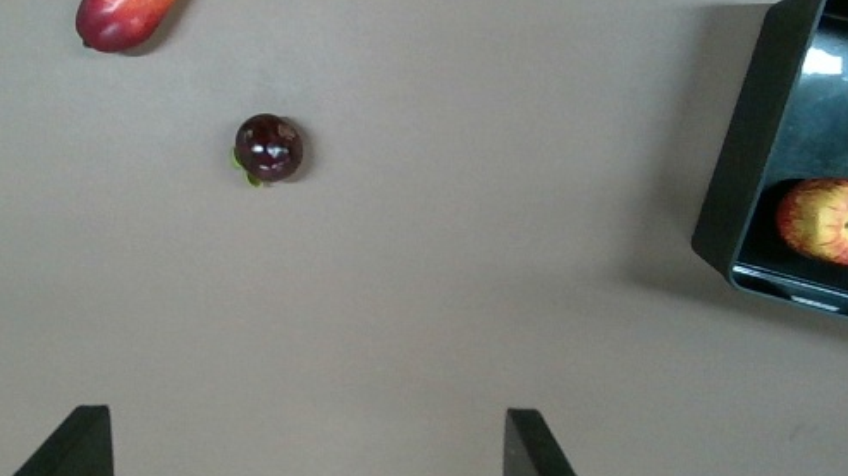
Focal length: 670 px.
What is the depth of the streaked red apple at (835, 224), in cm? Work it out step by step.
Physical size ≈ 6.6 cm
Edges: (835, 177), (835, 262)
Size in pixels = 262 − 177 = 85 px
Depth = focal length × physical size ÷ size in pixels = 670 × 6.6 ÷ 85 = 52.0 cm
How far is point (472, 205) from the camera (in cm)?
60.7
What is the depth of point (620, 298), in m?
0.60
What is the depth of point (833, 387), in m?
0.58
